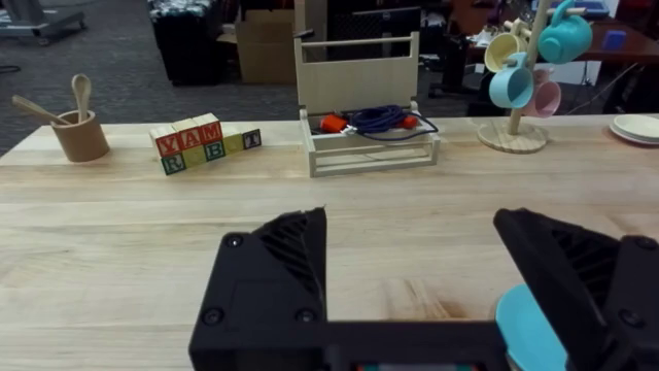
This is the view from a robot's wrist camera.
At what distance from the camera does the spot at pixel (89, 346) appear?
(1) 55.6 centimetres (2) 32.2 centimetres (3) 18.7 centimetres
2
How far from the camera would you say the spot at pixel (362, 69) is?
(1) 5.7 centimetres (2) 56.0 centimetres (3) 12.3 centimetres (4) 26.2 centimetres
2
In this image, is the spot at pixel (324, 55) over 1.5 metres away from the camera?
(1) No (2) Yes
2
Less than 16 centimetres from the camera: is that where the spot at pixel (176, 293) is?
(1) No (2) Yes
1
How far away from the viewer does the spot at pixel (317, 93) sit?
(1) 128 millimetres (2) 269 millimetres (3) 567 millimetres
3
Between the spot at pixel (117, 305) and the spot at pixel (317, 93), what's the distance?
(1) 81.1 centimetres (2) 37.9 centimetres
2
